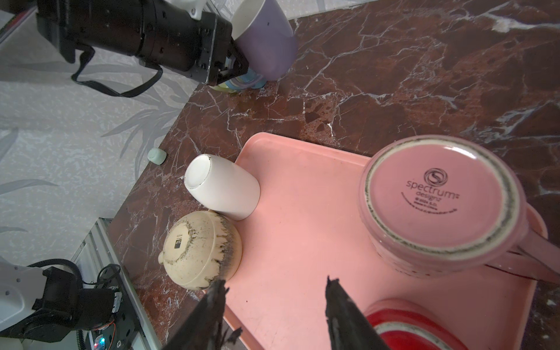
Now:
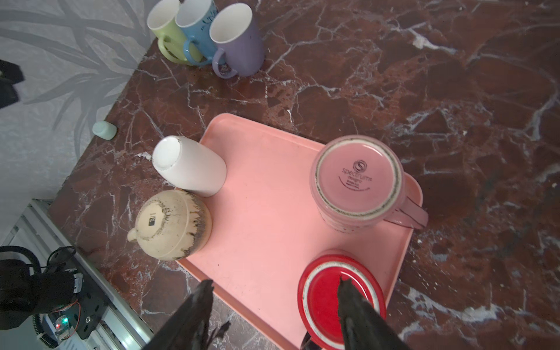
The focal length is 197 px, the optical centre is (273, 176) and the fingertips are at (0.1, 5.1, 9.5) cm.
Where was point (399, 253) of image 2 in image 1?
[513, 320]
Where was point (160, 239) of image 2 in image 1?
[184, 264]
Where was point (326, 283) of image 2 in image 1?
out of view
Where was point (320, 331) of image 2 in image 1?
out of view
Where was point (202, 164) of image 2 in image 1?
[233, 183]
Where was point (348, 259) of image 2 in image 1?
[424, 321]
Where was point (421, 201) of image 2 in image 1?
[545, 235]
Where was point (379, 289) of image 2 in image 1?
out of view
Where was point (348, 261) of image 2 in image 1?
[424, 324]
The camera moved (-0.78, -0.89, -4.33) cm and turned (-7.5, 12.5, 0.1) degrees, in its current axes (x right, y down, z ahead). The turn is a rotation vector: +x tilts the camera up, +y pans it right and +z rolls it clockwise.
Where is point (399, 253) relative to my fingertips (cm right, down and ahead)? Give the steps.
In image 1: (513, 320)
Lens distortion: small, but non-square pixels can throw off triangulation
Depth ≈ 25.2 cm
Right of the camera ≈ 16.1 cm
Down from the camera ≈ 9.2 cm
Offset = (right, down, depth) - fingertips = (16.1, 9.2, 25.2) - (0.1, 5.1, 9.5) = (16.0, 4.1, 15.7) cm
Between the fingers? no
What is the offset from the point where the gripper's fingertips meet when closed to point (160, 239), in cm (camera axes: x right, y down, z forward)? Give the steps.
In image 1: (184, 264)
Lens distortion: small
Corrected for the turn = (184, 264) rotated by (7.5, -12.5, -0.1) degrees = (132, 244)
Shift in x = 132 - 160 = -28 px
Pixels from centre = 132 - 273 = -141 px
Depth = (focal length · move right - pixels from centre · move ahead) / shift = (197 · (-0.78) - (-141) · (-4.33)) / (-28) = (-153.66 - 610.53) / (-28) = -764.19 / (-28) = 27.3 cm
Right of the camera ≈ -15.6 cm
Down from the camera ≈ 8.1 cm
Offset = (right, down, depth) - fingertips = (-15.6, 8.1, 27.3) - (0.1, 5.1, 9.5) = (-15.7, 3.0, 17.8) cm
Between the fingers? no
